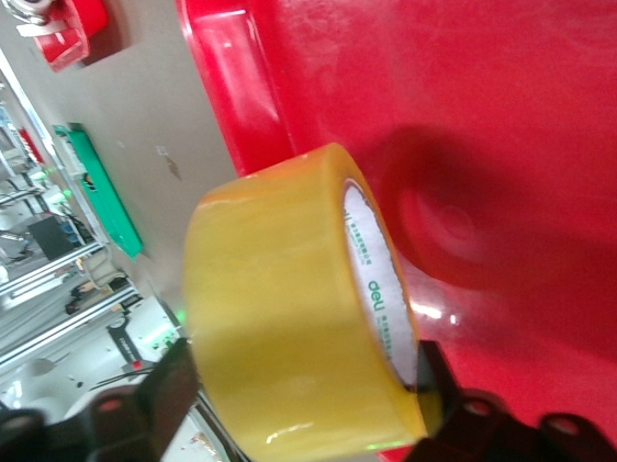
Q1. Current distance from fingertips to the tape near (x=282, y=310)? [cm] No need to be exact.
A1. 6 cm

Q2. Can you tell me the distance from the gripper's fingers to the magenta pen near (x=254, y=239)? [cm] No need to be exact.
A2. Not in this picture

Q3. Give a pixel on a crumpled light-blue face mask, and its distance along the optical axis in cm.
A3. Not visible

